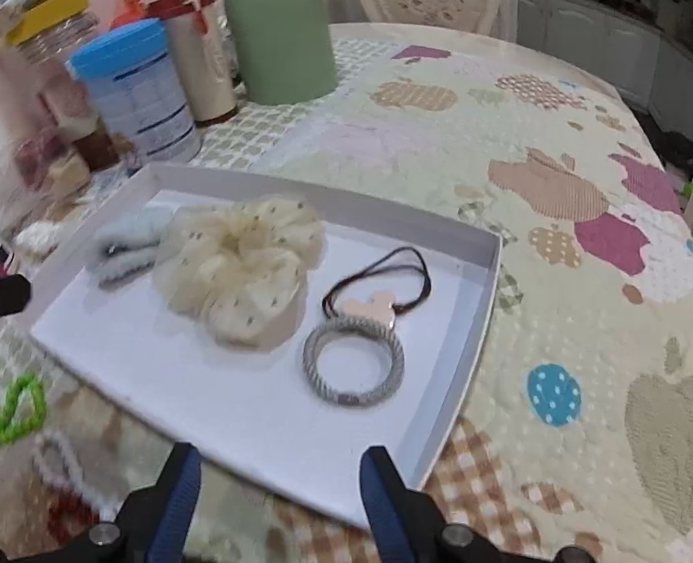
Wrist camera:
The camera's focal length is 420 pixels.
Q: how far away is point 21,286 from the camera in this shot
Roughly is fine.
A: 151 millimeters
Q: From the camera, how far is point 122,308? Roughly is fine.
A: 290 millimeters
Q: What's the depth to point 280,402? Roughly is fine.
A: 232 millimeters
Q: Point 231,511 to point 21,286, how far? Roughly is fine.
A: 160 millimeters
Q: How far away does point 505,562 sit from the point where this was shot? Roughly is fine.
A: 67 millimeters
